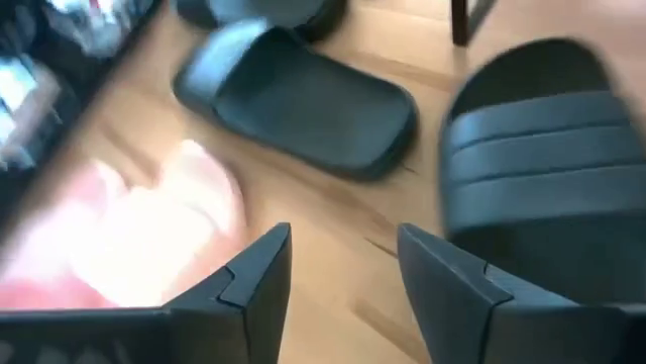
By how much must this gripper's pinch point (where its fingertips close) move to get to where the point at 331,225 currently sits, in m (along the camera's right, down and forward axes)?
(-0.003, 0.013, 0.126)

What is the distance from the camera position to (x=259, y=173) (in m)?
0.28

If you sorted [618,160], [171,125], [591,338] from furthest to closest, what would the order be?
[171,125]
[618,160]
[591,338]

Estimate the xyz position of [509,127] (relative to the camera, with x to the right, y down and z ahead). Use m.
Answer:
(0.103, -0.030, 0.178)

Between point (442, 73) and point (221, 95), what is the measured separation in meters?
0.17

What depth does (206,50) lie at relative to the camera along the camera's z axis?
0.936ft

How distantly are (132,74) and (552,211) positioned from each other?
450 millimetres

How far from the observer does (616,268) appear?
14.3cm

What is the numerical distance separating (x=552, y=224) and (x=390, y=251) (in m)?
0.09

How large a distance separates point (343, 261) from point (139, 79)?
341 mm

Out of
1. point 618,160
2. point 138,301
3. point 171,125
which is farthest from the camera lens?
point 171,125

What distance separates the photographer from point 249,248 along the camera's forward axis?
8.6cm

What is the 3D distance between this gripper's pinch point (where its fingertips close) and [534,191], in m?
0.11

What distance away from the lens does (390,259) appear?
0.21 metres

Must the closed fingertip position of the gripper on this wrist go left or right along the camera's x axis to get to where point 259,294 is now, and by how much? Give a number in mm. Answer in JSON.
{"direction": "left", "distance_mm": 23}

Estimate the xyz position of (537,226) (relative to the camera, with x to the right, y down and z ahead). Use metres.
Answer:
(0.105, 0.021, 0.158)

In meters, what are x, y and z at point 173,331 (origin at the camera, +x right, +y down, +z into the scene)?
(-0.016, 0.016, 0.036)

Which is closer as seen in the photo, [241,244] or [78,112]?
[241,244]

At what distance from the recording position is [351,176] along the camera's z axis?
224 millimetres

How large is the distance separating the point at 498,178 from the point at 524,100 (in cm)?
4.8

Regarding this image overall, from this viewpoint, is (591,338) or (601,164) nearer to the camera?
(591,338)

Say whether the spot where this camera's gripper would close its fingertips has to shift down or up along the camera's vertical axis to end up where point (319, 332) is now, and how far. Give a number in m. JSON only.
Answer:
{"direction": "down", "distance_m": 0.079}

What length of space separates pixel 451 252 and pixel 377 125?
148 mm

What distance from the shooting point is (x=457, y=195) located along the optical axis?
0.583ft

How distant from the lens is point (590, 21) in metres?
0.21

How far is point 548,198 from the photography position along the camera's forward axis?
0.16 meters

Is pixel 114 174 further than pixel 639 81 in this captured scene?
Yes
